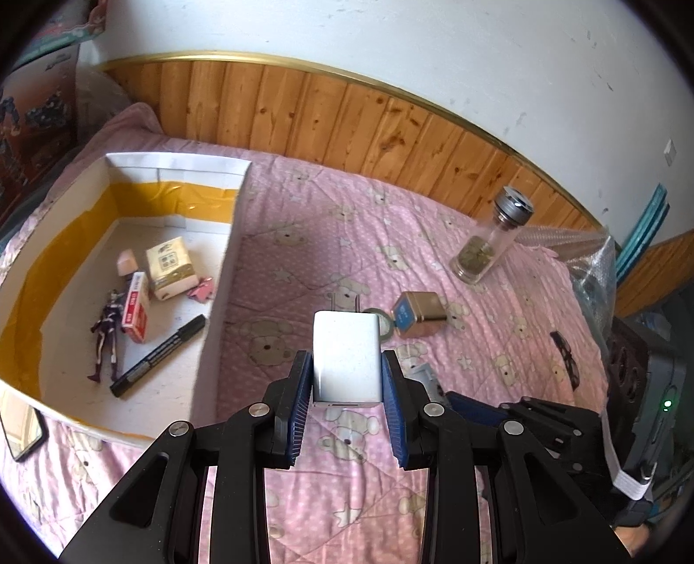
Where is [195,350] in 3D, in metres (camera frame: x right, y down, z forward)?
(-0.156, 0.070, 0.242)

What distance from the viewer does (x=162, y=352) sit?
0.708ft

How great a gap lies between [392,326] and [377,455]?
0.166 metres

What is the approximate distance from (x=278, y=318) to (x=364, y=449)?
0.173m

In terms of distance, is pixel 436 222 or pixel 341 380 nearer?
pixel 341 380

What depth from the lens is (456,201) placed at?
0.640m

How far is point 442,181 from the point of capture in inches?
23.79

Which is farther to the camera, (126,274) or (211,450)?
(126,274)

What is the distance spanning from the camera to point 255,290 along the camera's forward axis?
1.039 feet

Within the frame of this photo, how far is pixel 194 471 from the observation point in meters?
0.056

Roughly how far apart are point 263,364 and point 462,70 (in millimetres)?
638

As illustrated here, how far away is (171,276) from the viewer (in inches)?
10.10

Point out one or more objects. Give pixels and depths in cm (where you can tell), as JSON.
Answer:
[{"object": "black marker", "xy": [158, 356], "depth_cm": 21.2}, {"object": "pink bear-print quilt", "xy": [329, 242], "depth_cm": 41.4}, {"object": "tape ring", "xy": [383, 324]}, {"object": "white box", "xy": [224, 278]}, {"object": "glass jar", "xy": [491, 242]}, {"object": "gold tin", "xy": [419, 313], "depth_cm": 31.4}]

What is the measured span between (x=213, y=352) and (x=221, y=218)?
22.4cm

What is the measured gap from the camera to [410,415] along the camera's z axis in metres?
0.075

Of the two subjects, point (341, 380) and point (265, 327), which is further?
point (265, 327)

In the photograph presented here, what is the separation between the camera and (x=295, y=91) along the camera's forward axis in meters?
0.459

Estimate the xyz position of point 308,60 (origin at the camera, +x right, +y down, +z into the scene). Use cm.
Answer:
(-7.7, -45.2, 41.2)
